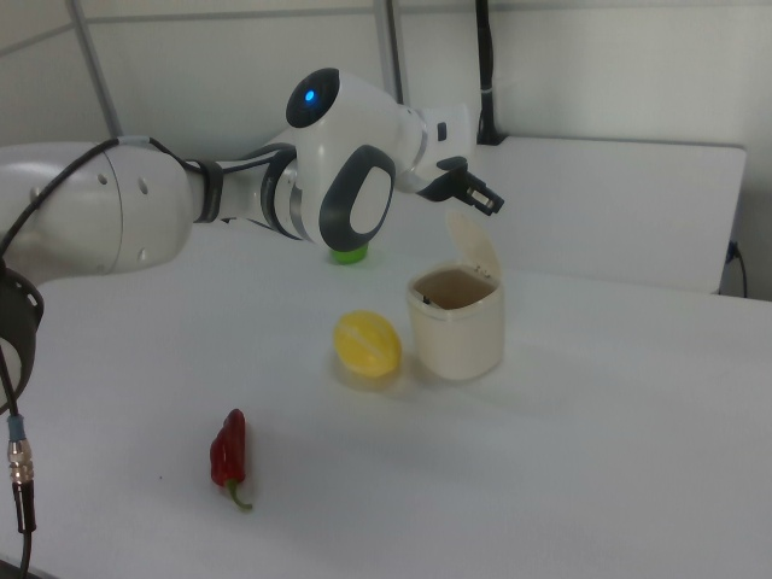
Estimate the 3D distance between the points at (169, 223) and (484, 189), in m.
0.465
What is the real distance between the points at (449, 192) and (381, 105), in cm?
16.7
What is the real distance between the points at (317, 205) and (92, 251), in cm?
23.7
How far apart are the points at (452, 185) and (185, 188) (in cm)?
35.9
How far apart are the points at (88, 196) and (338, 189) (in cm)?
25.2
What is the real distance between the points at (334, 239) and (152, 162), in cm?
21.5
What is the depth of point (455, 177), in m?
0.859
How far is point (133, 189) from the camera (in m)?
0.564
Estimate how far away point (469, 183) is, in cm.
88.0
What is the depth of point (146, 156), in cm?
59.0
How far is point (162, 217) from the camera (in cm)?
58.2
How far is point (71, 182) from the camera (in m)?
0.543
